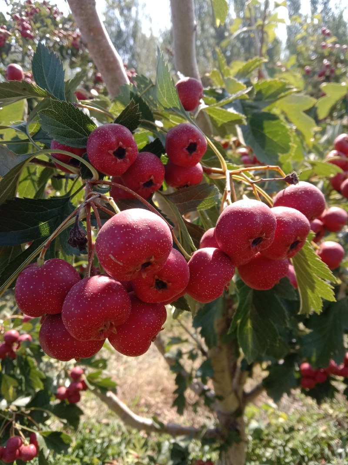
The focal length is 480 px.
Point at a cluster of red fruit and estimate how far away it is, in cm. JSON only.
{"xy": [73, 387], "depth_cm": 66.6}
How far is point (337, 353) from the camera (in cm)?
52.7
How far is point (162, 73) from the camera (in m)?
0.306
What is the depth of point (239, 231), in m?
0.237
